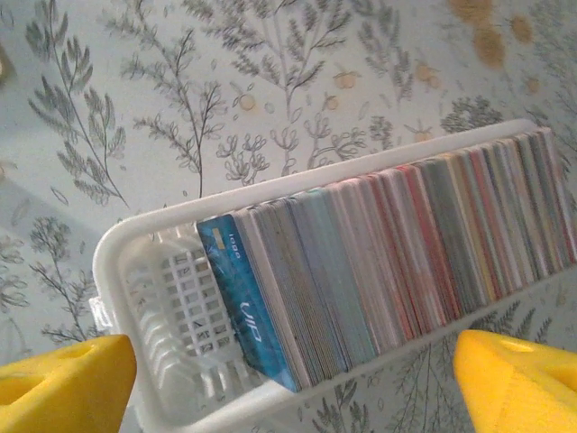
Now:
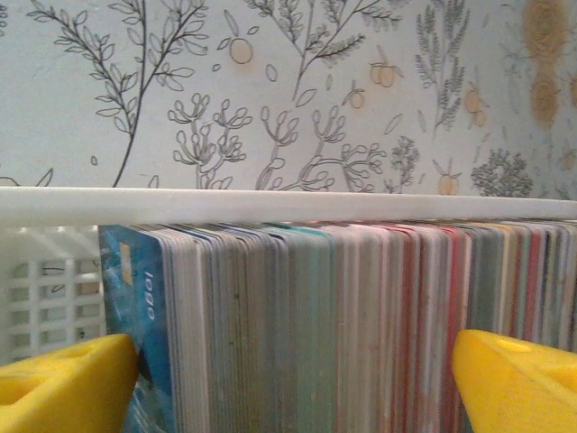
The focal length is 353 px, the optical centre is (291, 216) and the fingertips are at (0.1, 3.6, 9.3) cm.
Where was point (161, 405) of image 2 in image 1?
[256, 304]
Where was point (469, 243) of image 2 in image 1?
[418, 172]
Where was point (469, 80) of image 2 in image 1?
[414, 58]
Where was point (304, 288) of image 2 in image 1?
[314, 221]
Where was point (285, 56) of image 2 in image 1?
[274, 94]
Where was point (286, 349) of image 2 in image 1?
[314, 256]
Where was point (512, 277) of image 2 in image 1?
[463, 186]
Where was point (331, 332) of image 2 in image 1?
[338, 243]
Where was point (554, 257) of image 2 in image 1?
[496, 164]
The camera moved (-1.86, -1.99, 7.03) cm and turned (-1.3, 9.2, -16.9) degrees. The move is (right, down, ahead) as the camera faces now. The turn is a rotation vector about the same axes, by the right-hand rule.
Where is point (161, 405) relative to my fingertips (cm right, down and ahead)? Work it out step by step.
Match in image 1: (256, 304)
Lens distortion: small
Corrected for the turn = (256, 304) rotated by (1.3, -9.2, 16.9) degrees = (174, 276)
Disparity in y = 276 - 405 = -129 px
Pixels from centre = 276 - 216 = 60 px
Depth = (focal length * move down - pixels from centre * move ahead) / disparity = (353 * (-1.99) - 60 * 7.03) / (-129) = (-702.47 - 421.8) / (-129) = -1124.27 / (-129) = 8.7 cm
Right of the camera = (x - centre x) * depth / focal length = (161 - 291) * 8.7 / 353 = -3.2 cm
Down from the camera = (y - centre y) * depth / focal length = (405 - 216) * 8.7 / 353 = 4.7 cm
Offset = (right, down, depth) - fingertips = (-3.2, 4.7, 8.7) - (0.1, 3.6, 9.3) = (-3.3, 1.1, -0.6) cm
Is that point where the fingertips would close? maybe
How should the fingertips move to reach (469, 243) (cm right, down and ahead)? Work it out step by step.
Match in image 1: (418, 172)
Lens distortion: small
Corrected for the turn = (418, 172) rotated by (1.3, -9.2, 16.9) degrees = (366, 195)
Disparity in x = 366 - 469 = -103 px
Pixels from centre = 366 - 291 = 75 px
Depth = (focal length * move right - pixels from centre * move ahead) / disparity = (353 * (-1.86) - 75 * 7.03) / (-103) = (-656.58 - 527.25) / (-103) = -1183.83 / (-103) = 11.5 cm
Right of the camera = (x - centre x) * depth / focal length = (469 - 291) * 11.5 / 353 = 5.8 cm
Down from the camera = (y - centre y) * depth / focal length = (243 - 216) * 11.5 / 353 = 0.9 cm
Offset = (right, down, depth) - fingertips = (5.8, 0.9, 11.5) - (0.1, 3.6, 9.3) = (5.7, -2.7, 2.2) cm
Is that point where the fingertips would close? no
